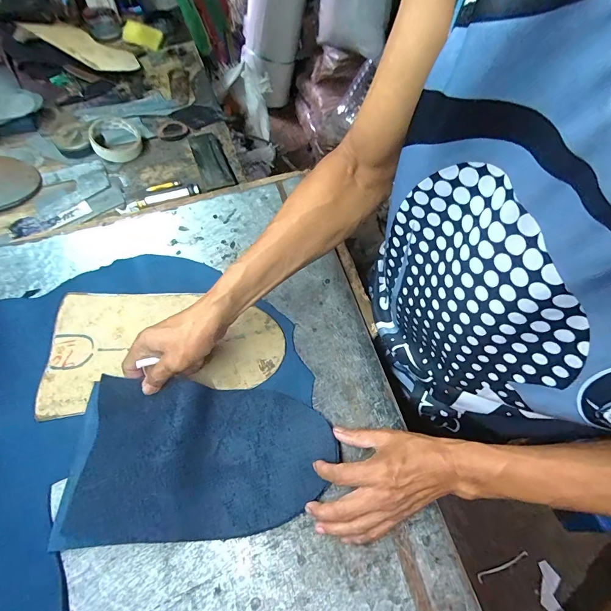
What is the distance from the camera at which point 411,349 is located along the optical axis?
0.395m

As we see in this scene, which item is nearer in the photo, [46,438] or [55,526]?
[55,526]

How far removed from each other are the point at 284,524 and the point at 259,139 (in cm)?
97.4

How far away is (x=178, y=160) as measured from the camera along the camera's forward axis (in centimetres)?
64.8

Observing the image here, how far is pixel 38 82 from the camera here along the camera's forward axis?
0.745m

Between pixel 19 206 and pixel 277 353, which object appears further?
pixel 19 206

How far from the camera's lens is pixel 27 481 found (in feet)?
1.344

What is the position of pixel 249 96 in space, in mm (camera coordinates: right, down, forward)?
(-170, -629, 1043)

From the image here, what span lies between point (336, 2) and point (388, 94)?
1.658m

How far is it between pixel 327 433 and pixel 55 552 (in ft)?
1.006

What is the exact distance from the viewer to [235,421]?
0.410m

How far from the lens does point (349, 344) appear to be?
1.532ft

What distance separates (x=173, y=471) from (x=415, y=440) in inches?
10.07

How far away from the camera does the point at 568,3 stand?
147 millimetres

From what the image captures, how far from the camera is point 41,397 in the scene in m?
0.425

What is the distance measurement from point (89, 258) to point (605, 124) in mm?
583

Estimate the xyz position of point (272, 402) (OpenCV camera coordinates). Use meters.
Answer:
(-0.041, 0.119, 0.427)

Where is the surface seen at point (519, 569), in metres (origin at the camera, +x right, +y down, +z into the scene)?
(0.722, 0.888, 1.165)

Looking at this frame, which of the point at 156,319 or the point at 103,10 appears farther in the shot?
the point at 103,10

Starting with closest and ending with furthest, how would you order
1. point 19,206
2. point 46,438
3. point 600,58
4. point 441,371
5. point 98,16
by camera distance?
point 600,58 → point 441,371 → point 46,438 → point 19,206 → point 98,16

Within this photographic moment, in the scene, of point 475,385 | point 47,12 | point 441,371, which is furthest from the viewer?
point 47,12

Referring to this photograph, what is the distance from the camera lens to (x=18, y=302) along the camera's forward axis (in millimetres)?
488

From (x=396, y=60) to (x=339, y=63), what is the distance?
1714mm
